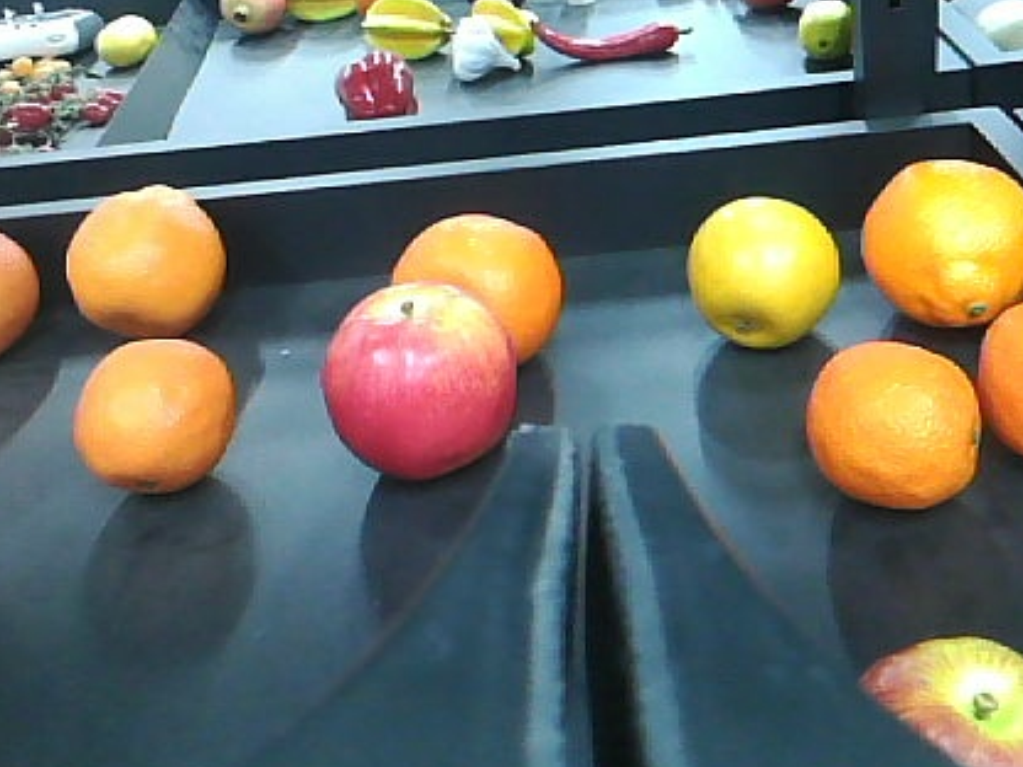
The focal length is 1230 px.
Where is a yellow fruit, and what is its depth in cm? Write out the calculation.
Location: (766, 269)
Edge pixels: (687, 272), (842, 272)
Size in pixels = 842 - 687 = 155 px
Real size ≈ 8.5 cm
Depth = focal length × real size / size in pixels = 1230 × 8.5 / 155 = 67.5 cm
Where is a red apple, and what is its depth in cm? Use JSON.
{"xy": [421, 374], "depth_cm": 57.7}
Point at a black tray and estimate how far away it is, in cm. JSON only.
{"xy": [18, 696], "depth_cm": 50.7}
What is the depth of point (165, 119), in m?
1.22
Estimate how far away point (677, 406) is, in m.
0.65
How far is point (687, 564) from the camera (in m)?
0.09
